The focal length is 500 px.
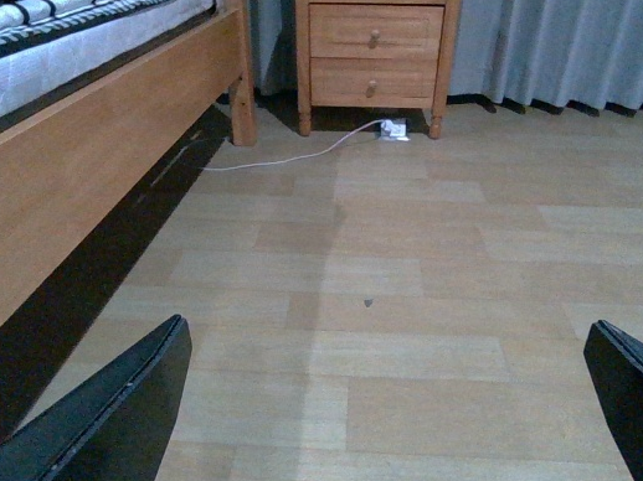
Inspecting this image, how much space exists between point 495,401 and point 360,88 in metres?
1.048

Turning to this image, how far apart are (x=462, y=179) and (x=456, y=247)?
1.124ft

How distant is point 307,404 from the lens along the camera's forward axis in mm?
704

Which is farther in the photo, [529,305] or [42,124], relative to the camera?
[529,305]

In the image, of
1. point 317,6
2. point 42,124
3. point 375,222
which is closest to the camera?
point 42,124

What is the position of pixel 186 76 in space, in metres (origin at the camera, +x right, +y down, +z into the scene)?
(-0.281, -0.344, 1.038)

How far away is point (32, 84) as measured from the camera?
535mm

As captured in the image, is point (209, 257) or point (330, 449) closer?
point (330, 449)

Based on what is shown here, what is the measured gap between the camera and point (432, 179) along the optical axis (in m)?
1.311

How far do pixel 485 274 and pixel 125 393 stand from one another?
944 mm

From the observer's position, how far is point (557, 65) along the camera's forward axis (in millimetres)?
1712

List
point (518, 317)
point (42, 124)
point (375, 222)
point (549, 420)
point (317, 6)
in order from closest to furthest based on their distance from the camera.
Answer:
point (42, 124)
point (549, 420)
point (518, 317)
point (375, 222)
point (317, 6)

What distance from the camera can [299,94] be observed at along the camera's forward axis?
1507 mm

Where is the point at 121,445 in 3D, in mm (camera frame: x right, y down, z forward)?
(-30, 31, 77)

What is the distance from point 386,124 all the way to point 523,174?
1.565 ft

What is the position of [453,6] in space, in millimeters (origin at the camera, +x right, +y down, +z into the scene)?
(367, -649, 1345)

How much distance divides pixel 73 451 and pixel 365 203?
45.06 inches

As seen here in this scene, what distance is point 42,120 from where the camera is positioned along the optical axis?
1.772ft

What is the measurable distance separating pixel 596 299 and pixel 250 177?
88.4 cm

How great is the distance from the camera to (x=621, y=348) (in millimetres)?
87

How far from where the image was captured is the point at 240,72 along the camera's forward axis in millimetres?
1450

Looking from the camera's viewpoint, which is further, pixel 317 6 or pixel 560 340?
pixel 317 6

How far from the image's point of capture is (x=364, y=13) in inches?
54.13
